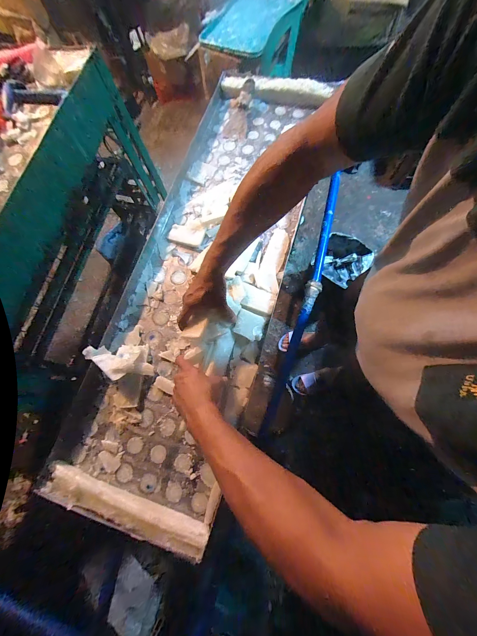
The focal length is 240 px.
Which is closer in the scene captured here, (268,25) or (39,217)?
(39,217)

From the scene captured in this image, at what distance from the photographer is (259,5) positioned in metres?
1.14

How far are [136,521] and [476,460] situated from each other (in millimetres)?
536

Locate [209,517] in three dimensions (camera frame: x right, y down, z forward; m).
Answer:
(-0.056, 0.383, 0.460)

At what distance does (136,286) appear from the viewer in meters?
0.61

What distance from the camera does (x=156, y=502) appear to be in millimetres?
475

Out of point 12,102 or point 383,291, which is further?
point 12,102

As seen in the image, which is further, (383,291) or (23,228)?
(23,228)

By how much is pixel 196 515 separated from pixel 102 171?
1.39 metres

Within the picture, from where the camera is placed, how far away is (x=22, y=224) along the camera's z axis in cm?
84.3

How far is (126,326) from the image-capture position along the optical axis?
585 mm

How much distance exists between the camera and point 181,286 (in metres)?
0.62

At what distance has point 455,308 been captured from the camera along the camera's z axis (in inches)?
8.01

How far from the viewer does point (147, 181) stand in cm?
136.6

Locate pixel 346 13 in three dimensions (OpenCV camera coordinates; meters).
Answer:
(0.509, -1.430, 1.121)

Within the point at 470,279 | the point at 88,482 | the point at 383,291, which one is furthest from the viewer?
the point at 88,482

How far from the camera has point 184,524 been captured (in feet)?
1.49

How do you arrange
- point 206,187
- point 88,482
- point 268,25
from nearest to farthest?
point 88,482 → point 206,187 → point 268,25

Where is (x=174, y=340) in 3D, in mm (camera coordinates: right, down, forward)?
(-155, 55, 583)

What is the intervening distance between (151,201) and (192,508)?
154.8 centimetres

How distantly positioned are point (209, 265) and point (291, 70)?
5.165ft

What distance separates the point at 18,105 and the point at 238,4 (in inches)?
45.67

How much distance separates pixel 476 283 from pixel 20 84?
4.198ft
